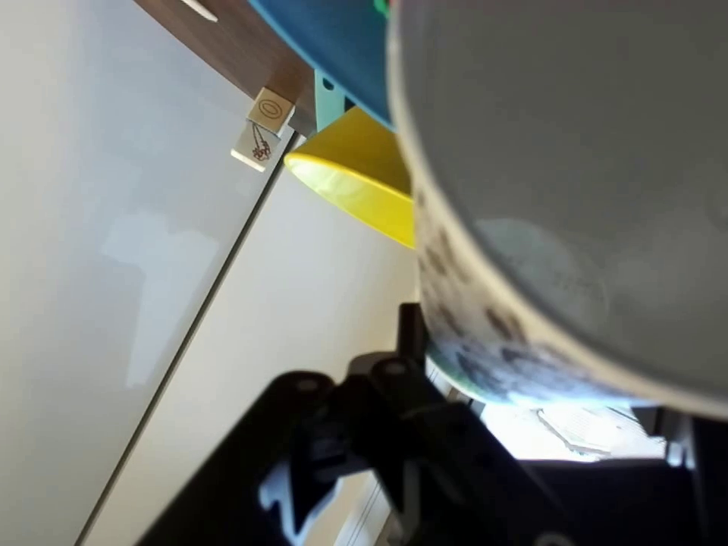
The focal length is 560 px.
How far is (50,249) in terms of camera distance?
63.38 inches

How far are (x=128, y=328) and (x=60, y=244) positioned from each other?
0.969 ft

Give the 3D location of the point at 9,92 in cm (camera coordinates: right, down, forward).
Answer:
(-92.3, -47.2, 154.9)

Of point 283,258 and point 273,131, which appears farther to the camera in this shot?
point 283,258

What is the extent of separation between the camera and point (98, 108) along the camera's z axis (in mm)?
1621

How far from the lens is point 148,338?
5.662ft

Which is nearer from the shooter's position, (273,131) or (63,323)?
(273,131)

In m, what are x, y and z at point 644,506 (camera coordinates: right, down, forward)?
(0.043, 0.036, 0.082)

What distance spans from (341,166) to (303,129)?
304 mm

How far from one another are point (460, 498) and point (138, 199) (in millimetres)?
1744

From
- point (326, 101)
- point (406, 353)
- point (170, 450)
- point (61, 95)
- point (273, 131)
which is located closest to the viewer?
point (406, 353)

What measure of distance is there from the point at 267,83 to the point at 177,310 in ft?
4.55

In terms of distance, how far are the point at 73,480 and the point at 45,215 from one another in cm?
76.9

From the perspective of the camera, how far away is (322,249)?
6.142 ft

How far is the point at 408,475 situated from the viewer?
0.344 ft

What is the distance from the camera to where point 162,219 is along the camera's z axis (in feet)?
5.58

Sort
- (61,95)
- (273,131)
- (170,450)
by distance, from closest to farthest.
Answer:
(273,131) < (61,95) < (170,450)

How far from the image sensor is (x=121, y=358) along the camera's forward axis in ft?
5.60

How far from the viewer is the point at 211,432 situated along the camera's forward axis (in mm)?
1867

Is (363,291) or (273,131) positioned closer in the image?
(273,131)

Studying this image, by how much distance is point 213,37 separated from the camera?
42.2 centimetres

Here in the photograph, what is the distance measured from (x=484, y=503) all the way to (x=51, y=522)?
1985mm

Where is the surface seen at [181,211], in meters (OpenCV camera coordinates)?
(-0.541, -0.183, 1.719)
